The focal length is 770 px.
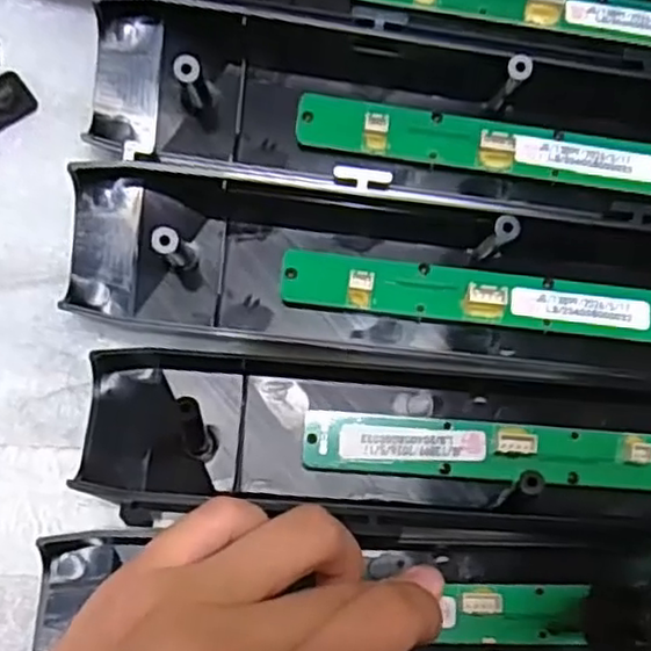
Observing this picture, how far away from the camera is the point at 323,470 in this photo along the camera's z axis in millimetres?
250

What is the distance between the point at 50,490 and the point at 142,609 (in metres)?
0.079

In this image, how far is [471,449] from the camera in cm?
25.1

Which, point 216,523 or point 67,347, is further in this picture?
point 67,347

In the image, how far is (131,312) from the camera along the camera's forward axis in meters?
0.267

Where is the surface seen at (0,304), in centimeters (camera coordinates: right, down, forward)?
(-10.8, -0.4, 27.1)

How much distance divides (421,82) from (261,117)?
5.9 cm

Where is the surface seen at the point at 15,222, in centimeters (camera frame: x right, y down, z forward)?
(-10.4, -3.2, 27.9)

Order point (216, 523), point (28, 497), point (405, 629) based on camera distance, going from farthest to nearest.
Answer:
1. point (28, 497)
2. point (216, 523)
3. point (405, 629)

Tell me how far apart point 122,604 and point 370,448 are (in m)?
0.095

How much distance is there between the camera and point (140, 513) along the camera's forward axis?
23.0cm

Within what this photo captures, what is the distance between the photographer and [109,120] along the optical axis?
283 mm

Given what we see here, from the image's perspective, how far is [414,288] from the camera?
0.267 metres

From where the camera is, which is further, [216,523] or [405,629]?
[216,523]

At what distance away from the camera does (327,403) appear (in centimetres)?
26.0

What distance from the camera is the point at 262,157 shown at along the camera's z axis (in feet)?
0.928

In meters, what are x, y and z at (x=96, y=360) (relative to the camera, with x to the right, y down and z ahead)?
(-0.073, 0.013, 0.254)

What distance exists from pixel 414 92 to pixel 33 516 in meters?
0.197

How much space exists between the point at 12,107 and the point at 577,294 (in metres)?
0.204

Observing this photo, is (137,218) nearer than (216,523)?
No

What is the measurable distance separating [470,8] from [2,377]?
0.206 m

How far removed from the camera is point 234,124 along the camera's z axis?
286 millimetres

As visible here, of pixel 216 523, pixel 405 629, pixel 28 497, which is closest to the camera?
pixel 405 629
